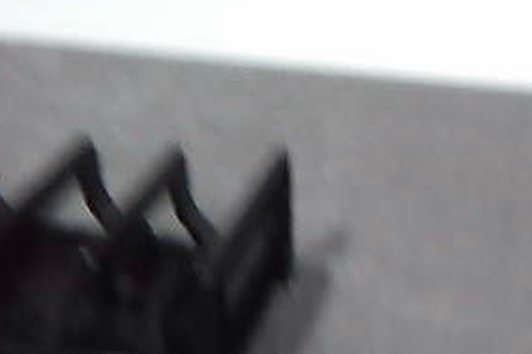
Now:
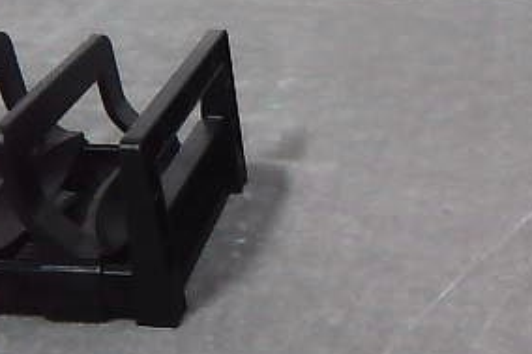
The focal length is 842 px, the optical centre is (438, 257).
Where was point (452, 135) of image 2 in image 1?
[481, 239]
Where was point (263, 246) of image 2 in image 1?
[303, 342]
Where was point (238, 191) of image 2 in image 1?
[284, 283]
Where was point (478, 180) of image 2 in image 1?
[502, 288]
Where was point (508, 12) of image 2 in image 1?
out of view
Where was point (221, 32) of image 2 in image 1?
[282, 150]
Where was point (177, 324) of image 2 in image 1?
out of view
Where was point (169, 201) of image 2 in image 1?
[227, 307]
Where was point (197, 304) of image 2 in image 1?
out of view
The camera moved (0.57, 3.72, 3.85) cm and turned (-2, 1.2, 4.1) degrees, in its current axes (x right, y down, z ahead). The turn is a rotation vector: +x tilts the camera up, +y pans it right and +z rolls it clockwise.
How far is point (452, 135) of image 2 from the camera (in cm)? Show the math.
In image 1: (481, 239)
Lens distortion: small
Corrected for the turn = (481, 239) rotated by (2, -1.2, -4.1) degrees = (461, 207)
Parallax in y = 207 - 135 = 72 px
Pixels from centre = 207 - 257 = -50 px
Depth = (focal length * move down - pixels from centre * move ahead) / parallax = (842 * 3.72 - (-50) * 3.85) / 72 = (3132.24 - (-192.5)) / 72 = 3324.74 / 72 = 46.2 cm
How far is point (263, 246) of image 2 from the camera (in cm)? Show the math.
In image 1: (303, 342)
Lens distortion: small
Corrected for the turn = (303, 342) rotated by (2, -1.2, -4.1) degrees = (291, 323)
Parallax in y = 323 - 246 = 77 px
Pixels from centre = 323 - 257 = 66 px
Depth = (focal length * move down - pixels from centre * move ahead) / parallax = (842 * 3.72 - 66 * 3.85) / 77 = (3132.24 - 254.1) / 77 = 2878.14 / 77 = 37.4 cm
